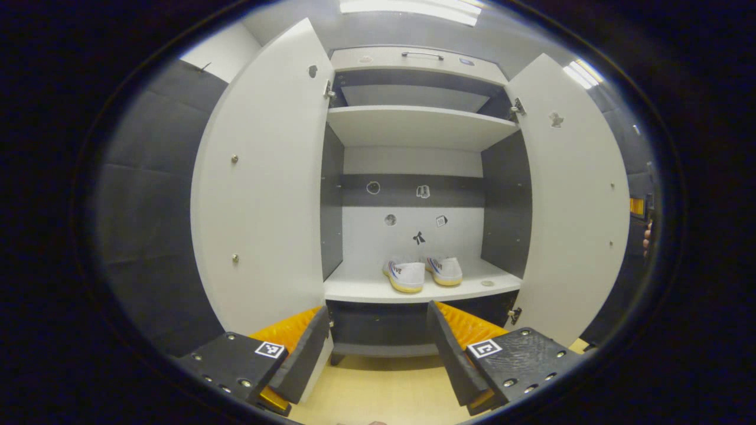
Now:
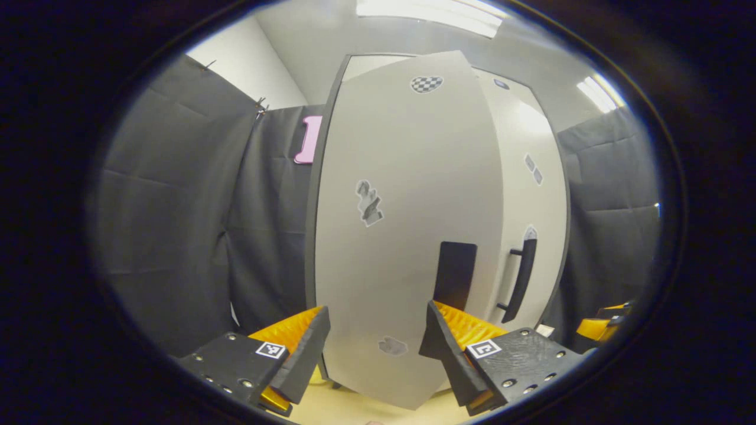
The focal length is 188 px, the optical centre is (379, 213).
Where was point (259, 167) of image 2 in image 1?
hidden
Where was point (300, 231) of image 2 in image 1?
hidden
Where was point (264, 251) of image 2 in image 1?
hidden
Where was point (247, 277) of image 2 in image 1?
hidden
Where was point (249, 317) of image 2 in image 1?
hidden
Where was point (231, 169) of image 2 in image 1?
hidden
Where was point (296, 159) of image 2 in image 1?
hidden
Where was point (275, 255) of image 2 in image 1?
hidden
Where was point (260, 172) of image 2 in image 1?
hidden
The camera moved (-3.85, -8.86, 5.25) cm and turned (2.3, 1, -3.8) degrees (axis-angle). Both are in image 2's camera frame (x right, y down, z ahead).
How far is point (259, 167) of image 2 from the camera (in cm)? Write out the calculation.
Match in image 1: hidden, so can't triangulate
Depth by eye ≈ 86.1 cm
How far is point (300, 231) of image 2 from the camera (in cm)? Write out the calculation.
Match in image 1: hidden, so can't triangulate
Depth by eye ≈ 86.0 cm
